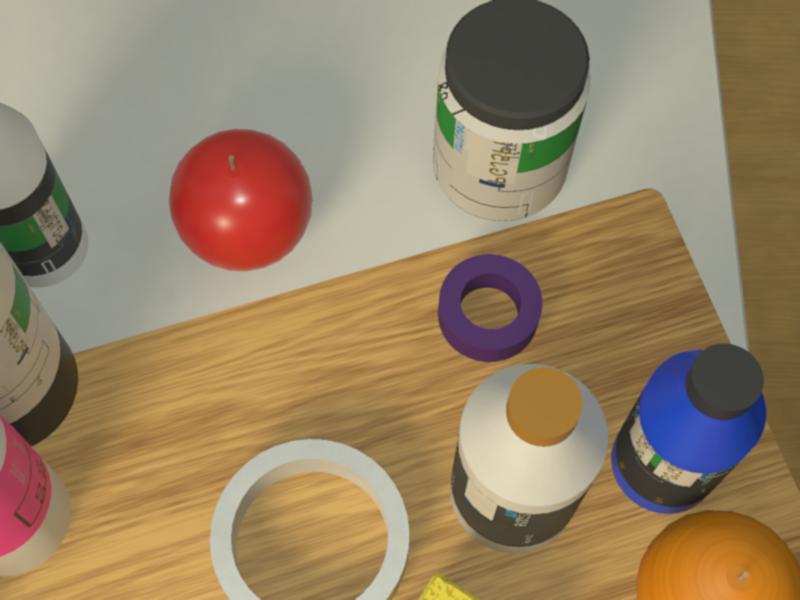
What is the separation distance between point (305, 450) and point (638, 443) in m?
0.16

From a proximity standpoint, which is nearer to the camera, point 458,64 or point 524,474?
point 524,474

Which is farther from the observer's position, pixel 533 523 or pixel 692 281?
pixel 692 281

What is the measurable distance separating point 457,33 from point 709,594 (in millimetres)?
289

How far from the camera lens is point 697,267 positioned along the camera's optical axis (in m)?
0.68

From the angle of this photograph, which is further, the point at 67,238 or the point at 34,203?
the point at 67,238

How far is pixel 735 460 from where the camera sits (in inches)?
21.26

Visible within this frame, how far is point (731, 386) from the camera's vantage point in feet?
1.68

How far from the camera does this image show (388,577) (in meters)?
0.58

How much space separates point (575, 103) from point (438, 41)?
157 mm

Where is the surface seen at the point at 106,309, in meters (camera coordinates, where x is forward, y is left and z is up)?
(0.664, 0.159, -0.005)

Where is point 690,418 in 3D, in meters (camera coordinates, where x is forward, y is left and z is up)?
(0.528, -0.125, -0.051)

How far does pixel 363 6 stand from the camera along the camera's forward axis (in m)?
0.74

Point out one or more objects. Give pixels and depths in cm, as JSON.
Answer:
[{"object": "bottle", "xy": [526, 456], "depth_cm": 51.0}, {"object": "jar", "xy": [509, 108], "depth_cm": 58.8}]

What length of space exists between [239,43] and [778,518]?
40.6 cm

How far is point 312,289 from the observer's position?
670 millimetres

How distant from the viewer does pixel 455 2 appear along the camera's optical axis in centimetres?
74.6

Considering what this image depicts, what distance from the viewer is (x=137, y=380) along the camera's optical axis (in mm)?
648
